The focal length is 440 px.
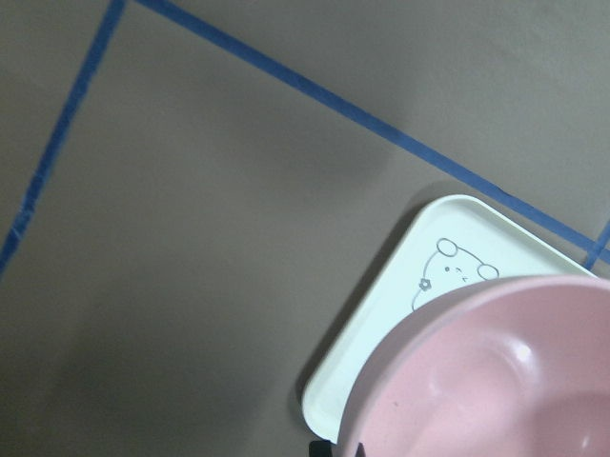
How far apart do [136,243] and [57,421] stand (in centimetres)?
15.5

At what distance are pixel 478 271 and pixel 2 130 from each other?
0.357 m

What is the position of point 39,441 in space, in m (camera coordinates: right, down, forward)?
(-0.205, 0.163, 0.340)

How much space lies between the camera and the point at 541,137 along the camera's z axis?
1.102 ft

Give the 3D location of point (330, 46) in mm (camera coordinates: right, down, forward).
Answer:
(17, -128, 306)

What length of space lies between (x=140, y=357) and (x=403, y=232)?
22.1 centimetres

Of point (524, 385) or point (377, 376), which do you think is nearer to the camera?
point (377, 376)

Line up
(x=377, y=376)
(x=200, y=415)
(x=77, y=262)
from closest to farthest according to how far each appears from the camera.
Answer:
(x=377, y=376), (x=77, y=262), (x=200, y=415)

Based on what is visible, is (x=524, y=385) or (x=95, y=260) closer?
(x=524, y=385)

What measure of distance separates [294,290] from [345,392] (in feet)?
0.318

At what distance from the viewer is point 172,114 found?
303 mm

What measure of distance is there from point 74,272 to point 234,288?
0.374 feet

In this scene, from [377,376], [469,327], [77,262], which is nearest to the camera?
[377,376]

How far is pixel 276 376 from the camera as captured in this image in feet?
1.153

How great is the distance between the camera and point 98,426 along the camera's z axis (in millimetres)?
343

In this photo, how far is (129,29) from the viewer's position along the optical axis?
11.39 inches

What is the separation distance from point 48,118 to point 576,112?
37.9 centimetres

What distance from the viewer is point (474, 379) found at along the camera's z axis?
7.57 inches

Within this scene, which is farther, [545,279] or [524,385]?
[524,385]

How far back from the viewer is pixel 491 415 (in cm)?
19.7

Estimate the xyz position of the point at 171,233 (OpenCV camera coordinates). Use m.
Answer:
(-0.097, 0.002, 0.319)

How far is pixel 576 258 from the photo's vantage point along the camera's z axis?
36.0 cm

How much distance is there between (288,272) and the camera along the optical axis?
0.335 metres
